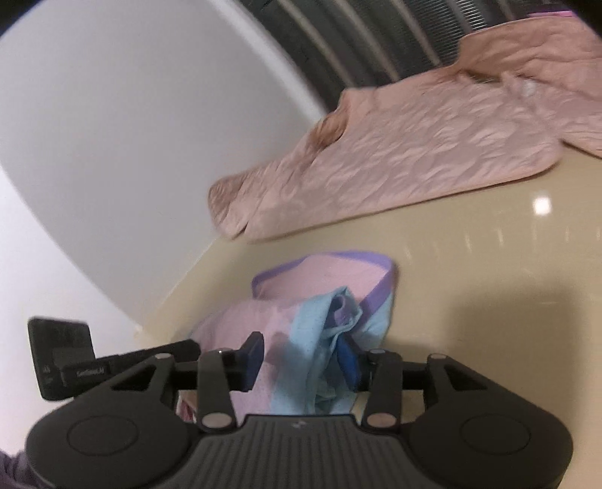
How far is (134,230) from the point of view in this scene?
0.54m

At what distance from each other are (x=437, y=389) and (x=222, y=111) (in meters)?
0.84

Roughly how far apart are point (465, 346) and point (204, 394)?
140mm

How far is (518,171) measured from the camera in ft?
0.60

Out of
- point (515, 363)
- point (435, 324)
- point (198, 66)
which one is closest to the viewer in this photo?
point (515, 363)

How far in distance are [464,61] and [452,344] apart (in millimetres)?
604

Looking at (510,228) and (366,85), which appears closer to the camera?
(510,228)

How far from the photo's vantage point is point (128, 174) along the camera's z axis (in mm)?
520

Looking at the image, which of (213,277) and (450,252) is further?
(213,277)

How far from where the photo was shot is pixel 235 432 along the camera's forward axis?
50mm

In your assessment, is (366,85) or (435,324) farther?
(366,85)

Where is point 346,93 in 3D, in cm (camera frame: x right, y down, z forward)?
(12.2, -48.7, 63.7)

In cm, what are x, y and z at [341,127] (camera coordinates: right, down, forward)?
(10.7, -38.1, 65.9)

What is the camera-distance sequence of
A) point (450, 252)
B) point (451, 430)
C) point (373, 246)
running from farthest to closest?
point (373, 246) > point (450, 252) > point (451, 430)

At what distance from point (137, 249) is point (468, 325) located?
61.2 centimetres

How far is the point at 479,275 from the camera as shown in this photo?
6.36 inches

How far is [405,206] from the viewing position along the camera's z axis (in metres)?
0.27

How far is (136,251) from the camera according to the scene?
1.762ft

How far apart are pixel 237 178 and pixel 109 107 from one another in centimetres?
40.6

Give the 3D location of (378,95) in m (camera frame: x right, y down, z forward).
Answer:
(0.207, -0.473, 0.616)

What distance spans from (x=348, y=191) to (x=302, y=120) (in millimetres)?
698

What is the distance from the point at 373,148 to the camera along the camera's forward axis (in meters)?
0.44

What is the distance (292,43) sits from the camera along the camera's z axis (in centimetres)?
67.6
